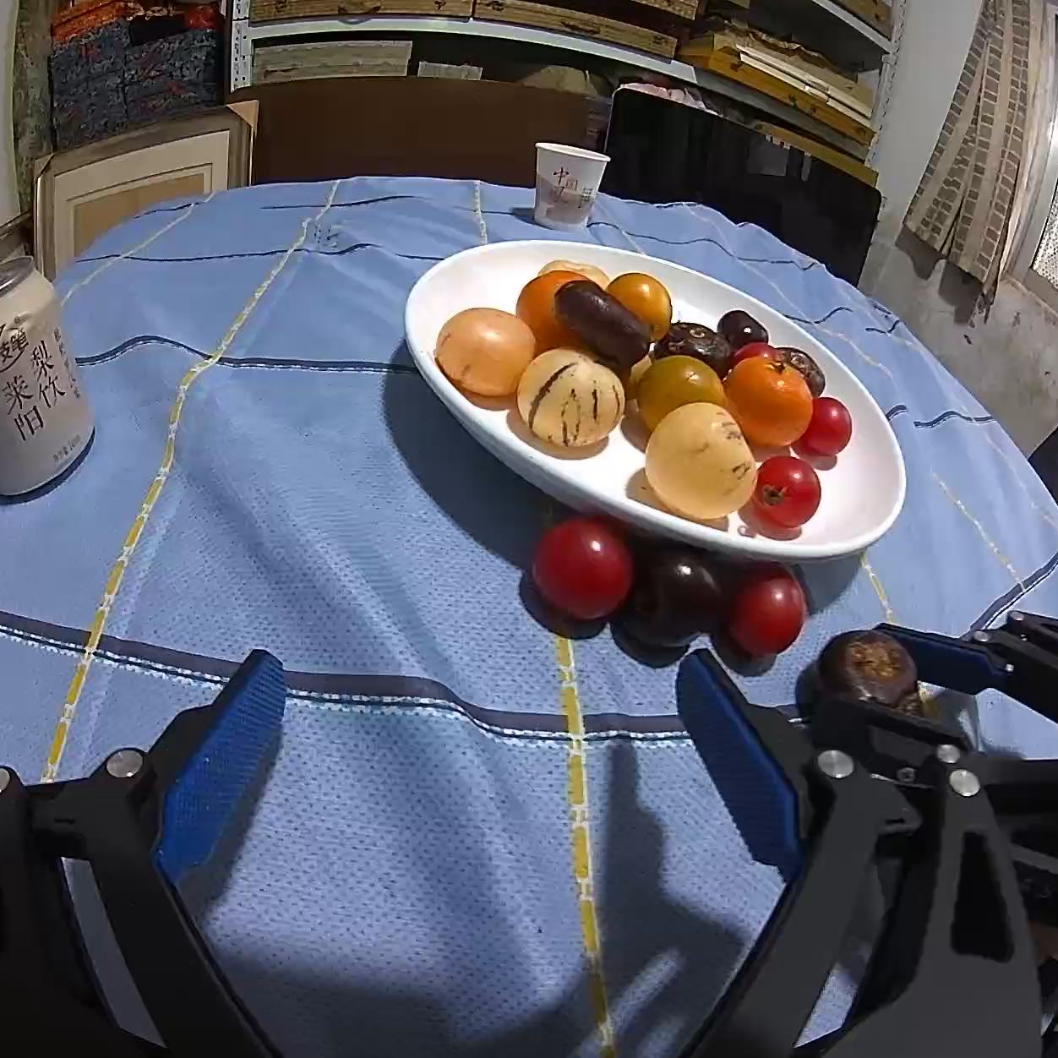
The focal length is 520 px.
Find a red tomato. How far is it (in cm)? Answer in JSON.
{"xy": [582, 559], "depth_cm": 14.5}
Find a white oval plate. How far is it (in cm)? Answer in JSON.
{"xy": [864, 483], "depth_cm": 19.7}
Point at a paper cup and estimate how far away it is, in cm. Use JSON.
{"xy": [569, 178], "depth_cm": 40.3}
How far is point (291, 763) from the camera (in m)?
0.12
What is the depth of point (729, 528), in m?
0.18
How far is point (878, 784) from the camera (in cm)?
5.7
